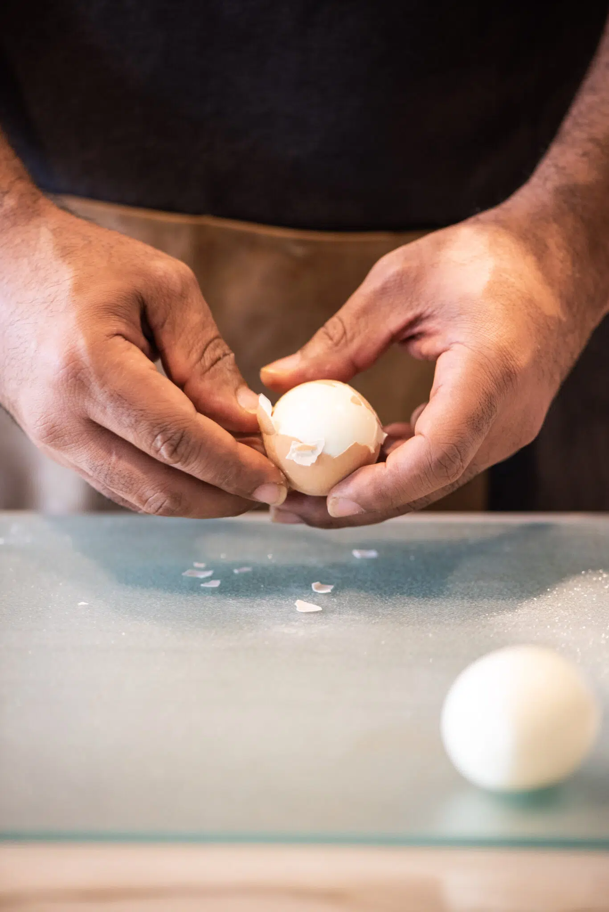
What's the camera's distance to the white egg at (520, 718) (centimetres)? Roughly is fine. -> Around 36 centimetres.
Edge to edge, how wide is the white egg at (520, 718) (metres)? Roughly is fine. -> Around 0.04 metres.
